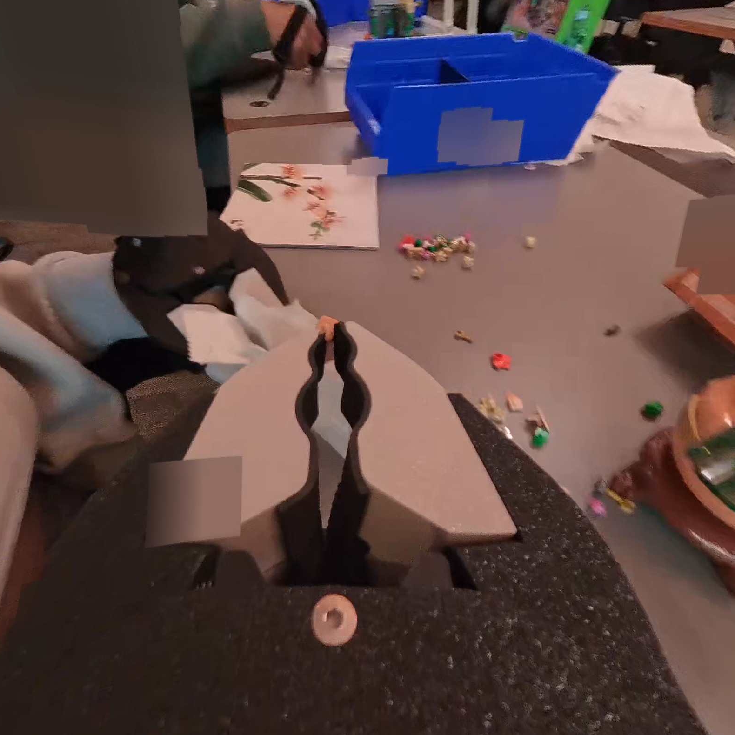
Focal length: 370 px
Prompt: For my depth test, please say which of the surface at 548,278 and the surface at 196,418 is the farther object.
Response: surface at 548,278

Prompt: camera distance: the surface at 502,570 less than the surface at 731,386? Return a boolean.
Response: True

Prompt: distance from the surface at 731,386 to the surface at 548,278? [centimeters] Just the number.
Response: 19.5

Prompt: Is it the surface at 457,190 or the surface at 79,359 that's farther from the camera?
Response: surface at 457,190

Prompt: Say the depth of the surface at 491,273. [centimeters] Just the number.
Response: 36.7

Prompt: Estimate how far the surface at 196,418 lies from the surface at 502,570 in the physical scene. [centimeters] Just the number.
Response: 6.7

